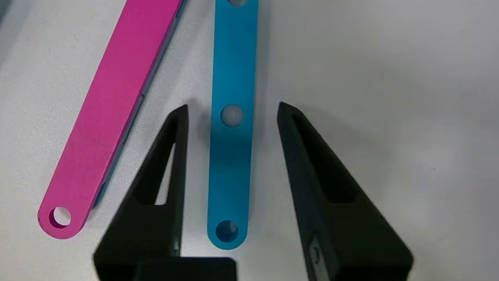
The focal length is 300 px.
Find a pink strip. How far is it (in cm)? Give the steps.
Pixel: (116, 96)
Edge pixels: (91, 84), (139, 105)
Span in pixels = √((139 - 91)² + (105 - 84)²) = 52 px
Real span ≈ 2.1 cm
Distance = focal length · real span / span in pixels = 300 · 2.1 / 52 = 12.1 cm
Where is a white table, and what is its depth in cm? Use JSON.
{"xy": [373, 72], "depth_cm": 13.1}
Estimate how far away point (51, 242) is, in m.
0.137
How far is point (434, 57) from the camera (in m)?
0.131
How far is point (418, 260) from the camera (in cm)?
13.5
